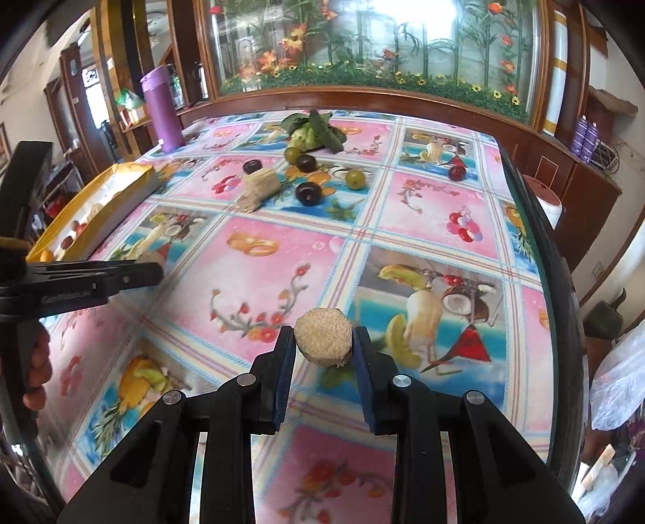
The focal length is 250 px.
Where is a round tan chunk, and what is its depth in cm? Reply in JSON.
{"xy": [323, 331], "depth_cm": 11.5}
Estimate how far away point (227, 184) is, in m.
0.298
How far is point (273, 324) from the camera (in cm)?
16.4
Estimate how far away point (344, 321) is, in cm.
11.8
